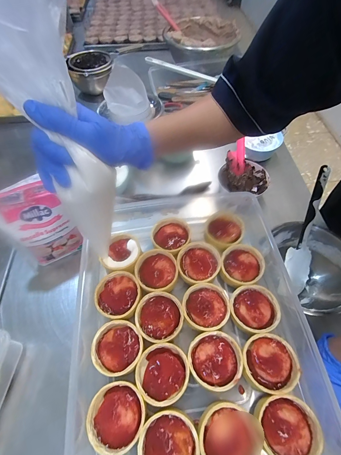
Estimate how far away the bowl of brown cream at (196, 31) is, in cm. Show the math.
Endpoints: (162, 34), (239, 34)
Actual span ≈ 27.8 cm
Apparent span = 239 - 162 = 77 px
Focal length ≈ 240 px
Depth = focal length * actual span / apparent span = 240 * 27.8 / 77 = 86.6 cm
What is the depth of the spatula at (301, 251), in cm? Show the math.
Endpoints: (321, 166), (295, 294)
Actual span ≈ 24.1 cm
Apparent span = sqrt((321 - 295)^2 + (294 - 166)^2) = 131 px
Depth = focal length * actual span / apparent span = 240 * 24.1 / 131 = 44.2 cm
